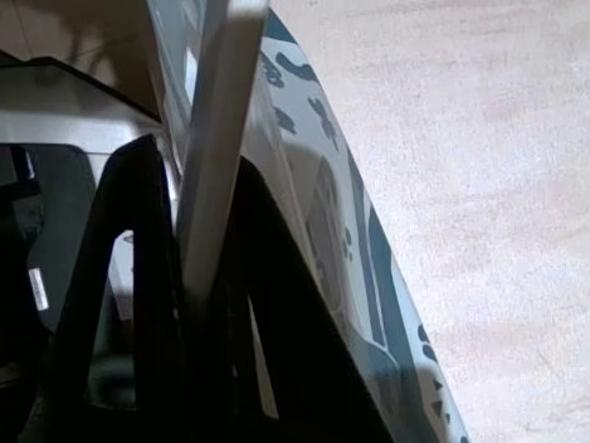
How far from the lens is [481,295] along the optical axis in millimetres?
281

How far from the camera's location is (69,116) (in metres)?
0.769

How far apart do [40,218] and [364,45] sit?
573mm

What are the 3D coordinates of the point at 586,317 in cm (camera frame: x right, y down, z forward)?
(8.9, 3.0, 28.4)

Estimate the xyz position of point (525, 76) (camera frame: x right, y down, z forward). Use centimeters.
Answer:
(7.2, -4.7, 28.4)

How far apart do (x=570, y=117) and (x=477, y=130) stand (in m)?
0.029

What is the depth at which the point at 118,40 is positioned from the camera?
3.333ft

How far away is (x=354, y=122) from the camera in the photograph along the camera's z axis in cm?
28.1

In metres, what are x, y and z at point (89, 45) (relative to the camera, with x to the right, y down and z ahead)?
(-0.262, -0.226, 1.009)

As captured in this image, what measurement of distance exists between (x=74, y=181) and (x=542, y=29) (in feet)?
1.874

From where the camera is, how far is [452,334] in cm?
28.0

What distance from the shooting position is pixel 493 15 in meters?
0.284

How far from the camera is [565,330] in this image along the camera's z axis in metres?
0.283

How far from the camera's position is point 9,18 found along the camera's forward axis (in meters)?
1.005

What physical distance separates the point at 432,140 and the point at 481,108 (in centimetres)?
1.8

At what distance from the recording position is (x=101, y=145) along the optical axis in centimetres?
77.6
